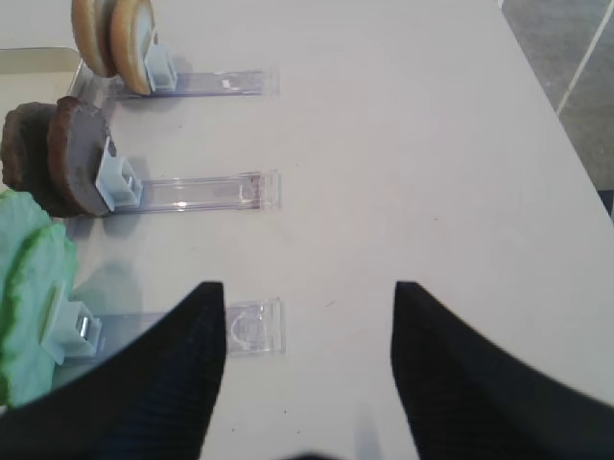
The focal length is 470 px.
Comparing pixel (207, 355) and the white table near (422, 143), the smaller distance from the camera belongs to pixel (207, 355).
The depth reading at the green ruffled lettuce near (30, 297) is 252 mm.
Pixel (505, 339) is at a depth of 326 mm.
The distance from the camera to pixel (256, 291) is 350 mm.
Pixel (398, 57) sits 517 mm from the camera.
